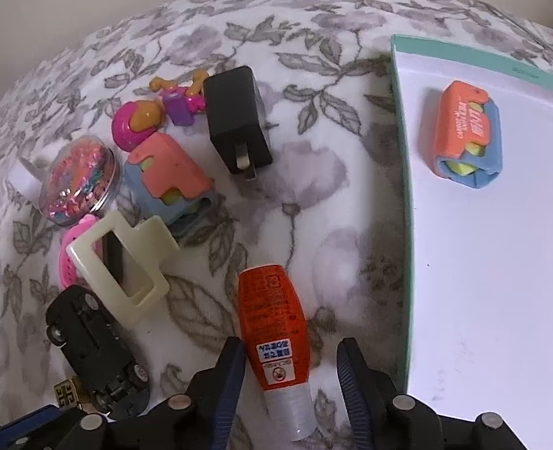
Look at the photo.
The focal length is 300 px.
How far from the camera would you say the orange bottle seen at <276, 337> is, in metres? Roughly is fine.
Depth: 0.11 m.
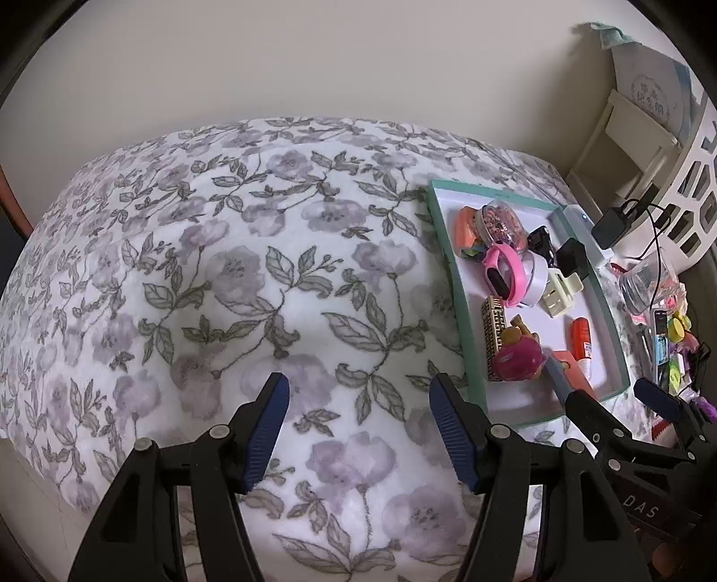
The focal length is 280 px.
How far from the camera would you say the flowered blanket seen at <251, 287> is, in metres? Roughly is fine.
Depth: 0.25 m.
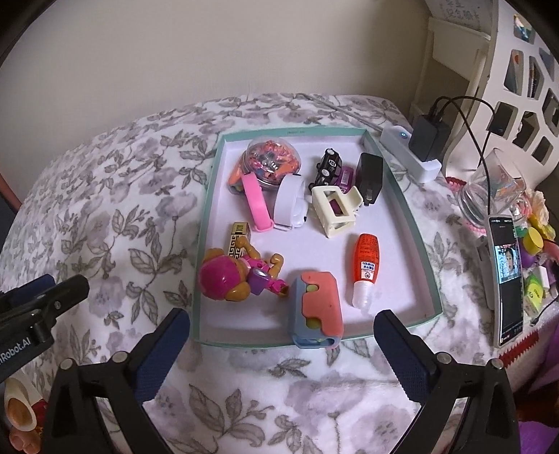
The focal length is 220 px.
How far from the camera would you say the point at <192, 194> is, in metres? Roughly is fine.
Depth: 0.29 m.
